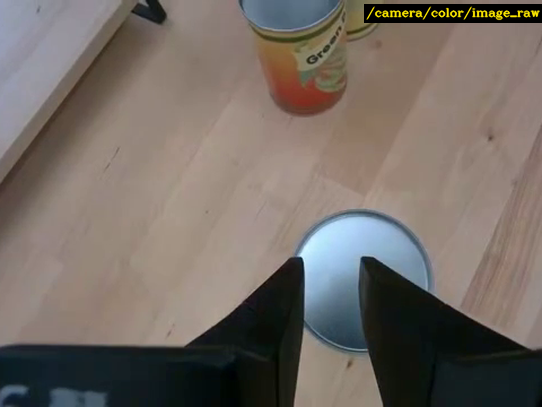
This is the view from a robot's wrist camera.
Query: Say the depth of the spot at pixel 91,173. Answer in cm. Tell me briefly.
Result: I'd estimate 32.1 cm.
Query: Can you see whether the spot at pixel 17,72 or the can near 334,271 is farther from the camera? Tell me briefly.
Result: The spot at pixel 17,72, I'd say.
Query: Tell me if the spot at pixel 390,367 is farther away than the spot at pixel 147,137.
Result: No
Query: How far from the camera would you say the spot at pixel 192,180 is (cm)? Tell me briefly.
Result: Looks like 30.5 cm.
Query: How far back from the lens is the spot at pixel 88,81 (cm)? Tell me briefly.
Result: Somewhere near 34.8 cm.
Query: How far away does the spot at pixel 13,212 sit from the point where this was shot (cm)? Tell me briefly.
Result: About 32.2 cm.
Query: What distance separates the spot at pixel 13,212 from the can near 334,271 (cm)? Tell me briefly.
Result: ~29.1 cm
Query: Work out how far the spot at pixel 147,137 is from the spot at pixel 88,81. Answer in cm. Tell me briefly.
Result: approx 8.7 cm
